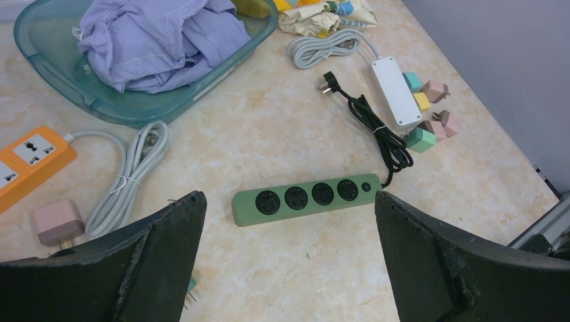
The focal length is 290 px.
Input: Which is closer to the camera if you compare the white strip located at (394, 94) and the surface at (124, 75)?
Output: The surface at (124, 75)
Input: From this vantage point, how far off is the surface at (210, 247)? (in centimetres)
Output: Approximately 40.6 centimetres
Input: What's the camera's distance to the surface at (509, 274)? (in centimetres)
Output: Approximately 5.9 centimetres
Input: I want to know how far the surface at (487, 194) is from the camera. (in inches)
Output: Approximately 23.2 inches
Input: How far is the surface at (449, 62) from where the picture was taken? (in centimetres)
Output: Approximately 74.6 centimetres
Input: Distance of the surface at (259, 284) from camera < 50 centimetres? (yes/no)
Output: Yes
